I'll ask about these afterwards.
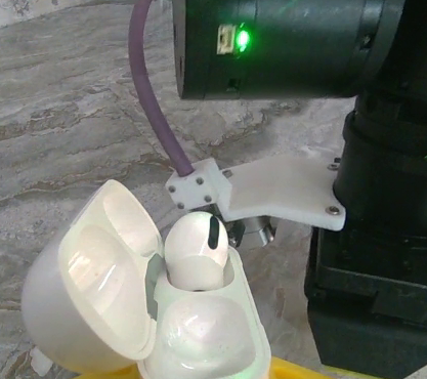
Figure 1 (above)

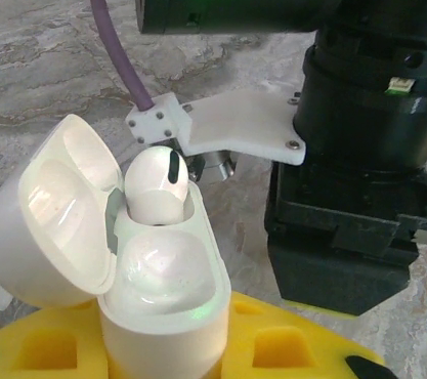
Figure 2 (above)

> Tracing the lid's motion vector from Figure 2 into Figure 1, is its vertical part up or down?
down
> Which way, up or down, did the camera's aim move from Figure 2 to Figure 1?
up
